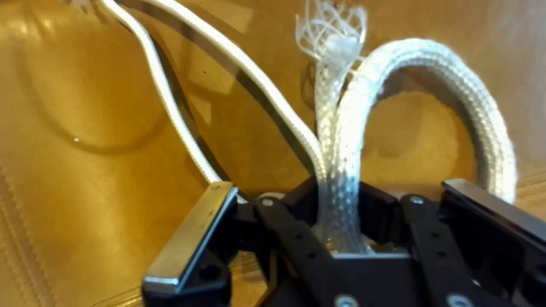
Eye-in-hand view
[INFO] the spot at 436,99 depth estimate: 0.195 metres
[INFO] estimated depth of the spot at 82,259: 0.195 metres
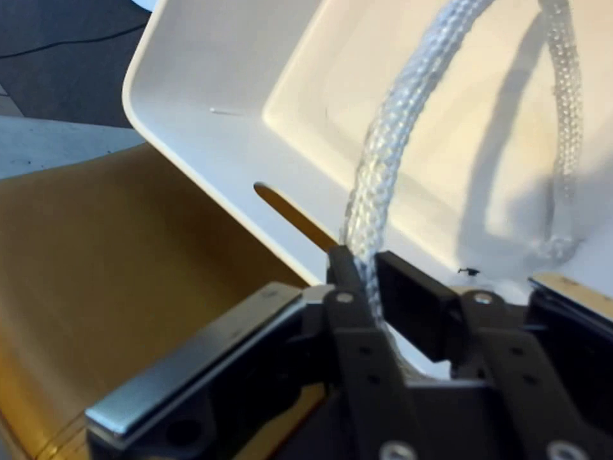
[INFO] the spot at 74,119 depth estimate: 1.570 metres
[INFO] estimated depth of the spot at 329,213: 0.355 metres
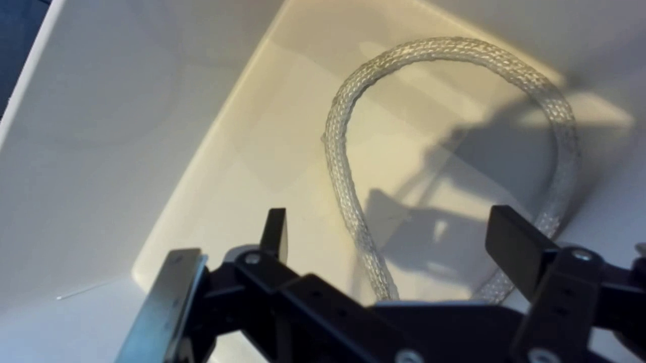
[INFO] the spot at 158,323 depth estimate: 0.088 metres
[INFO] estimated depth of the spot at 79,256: 0.308 metres
